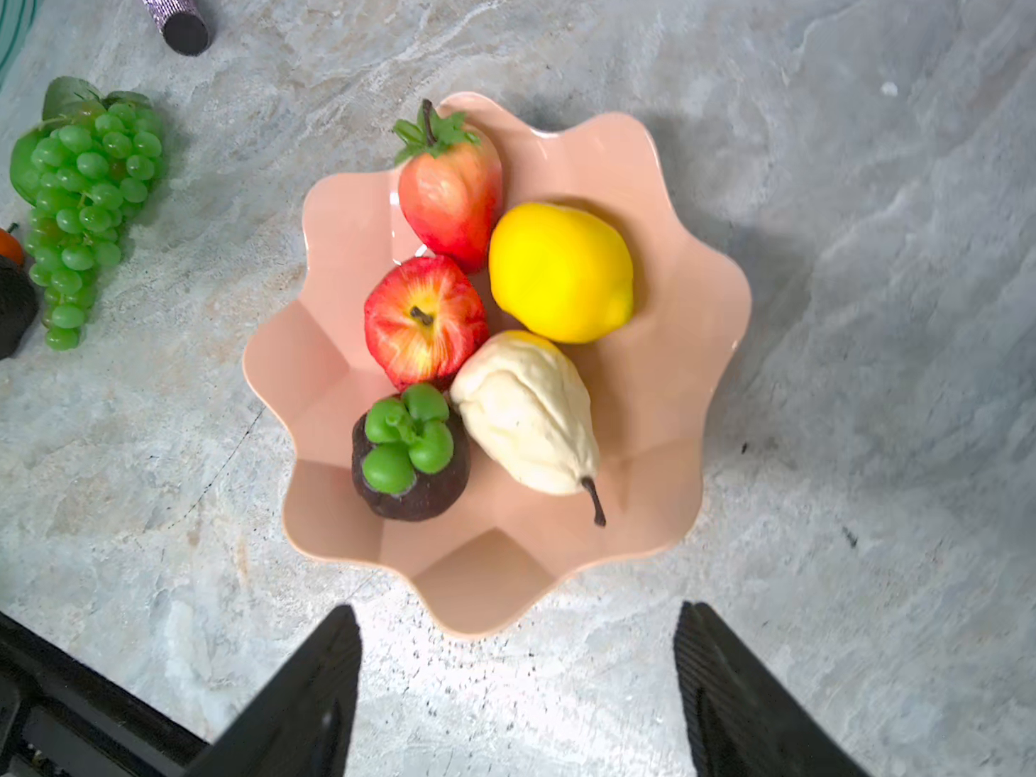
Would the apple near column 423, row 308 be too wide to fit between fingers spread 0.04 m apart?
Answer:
yes
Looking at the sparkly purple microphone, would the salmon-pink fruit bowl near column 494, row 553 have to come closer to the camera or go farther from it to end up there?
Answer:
farther
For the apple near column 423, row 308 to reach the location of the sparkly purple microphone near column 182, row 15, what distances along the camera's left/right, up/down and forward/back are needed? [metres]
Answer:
left 0.236 / up 0.245 / forward 0.165
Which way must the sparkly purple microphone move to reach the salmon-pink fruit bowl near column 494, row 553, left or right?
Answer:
right
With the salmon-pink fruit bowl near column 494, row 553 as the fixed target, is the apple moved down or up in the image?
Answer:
down
